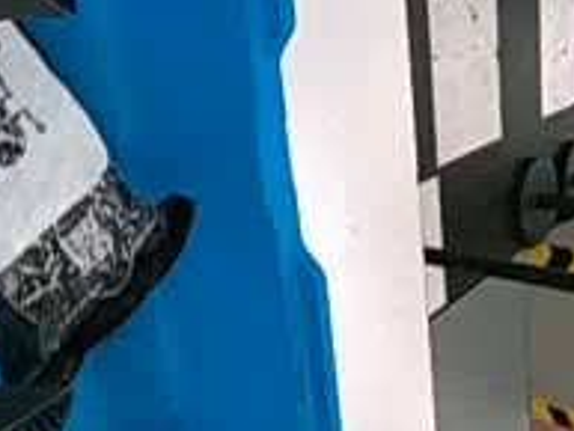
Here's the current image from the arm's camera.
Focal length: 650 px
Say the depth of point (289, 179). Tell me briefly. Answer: It's roughly 23.1 cm from the lens.
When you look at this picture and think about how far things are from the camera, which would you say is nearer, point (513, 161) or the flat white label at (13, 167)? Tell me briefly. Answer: That's the flat white label at (13, 167).
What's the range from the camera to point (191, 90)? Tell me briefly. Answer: 22.9 cm, roughly.
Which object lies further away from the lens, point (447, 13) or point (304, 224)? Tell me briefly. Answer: The more distant is point (447, 13).
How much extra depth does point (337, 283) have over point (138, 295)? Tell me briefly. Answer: About 15.2 cm.
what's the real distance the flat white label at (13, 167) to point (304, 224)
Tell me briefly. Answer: About 18.1 cm.
